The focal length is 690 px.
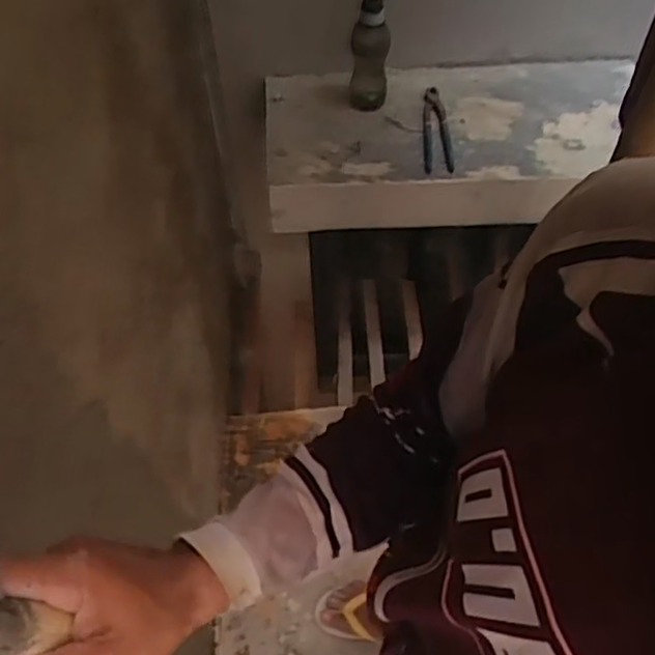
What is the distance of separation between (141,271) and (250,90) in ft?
2.730

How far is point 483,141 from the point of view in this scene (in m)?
1.282

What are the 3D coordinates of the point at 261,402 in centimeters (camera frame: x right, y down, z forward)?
(-18.9, 21.6, 197.3)

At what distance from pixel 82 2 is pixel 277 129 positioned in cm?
41.1

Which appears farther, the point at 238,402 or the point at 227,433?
the point at 238,402

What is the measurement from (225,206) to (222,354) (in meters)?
0.383

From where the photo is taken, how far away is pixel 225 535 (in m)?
0.431

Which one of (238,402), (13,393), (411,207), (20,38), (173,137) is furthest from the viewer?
(238,402)

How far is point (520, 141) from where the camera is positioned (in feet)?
4.204

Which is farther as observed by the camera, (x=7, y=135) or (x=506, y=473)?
(x=7, y=135)

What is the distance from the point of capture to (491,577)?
0.293 metres

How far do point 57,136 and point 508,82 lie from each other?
0.991m

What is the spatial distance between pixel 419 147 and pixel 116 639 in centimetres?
108.5

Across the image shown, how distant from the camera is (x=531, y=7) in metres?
1.255

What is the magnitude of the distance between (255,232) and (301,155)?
0.584m

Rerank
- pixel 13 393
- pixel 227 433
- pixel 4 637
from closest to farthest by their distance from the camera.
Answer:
pixel 4 637 < pixel 13 393 < pixel 227 433

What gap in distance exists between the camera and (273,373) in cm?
196.1

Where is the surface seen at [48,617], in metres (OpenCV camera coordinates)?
(-0.147, 0.153, 0.362)

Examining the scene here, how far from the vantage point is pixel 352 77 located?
1.320 metres

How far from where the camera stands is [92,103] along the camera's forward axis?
719 millimetres

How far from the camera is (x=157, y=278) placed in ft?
3.146

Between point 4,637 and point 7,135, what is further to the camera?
point 7,135

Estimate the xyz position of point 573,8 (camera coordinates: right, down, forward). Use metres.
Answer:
(0.462, -0.598, 1.289)
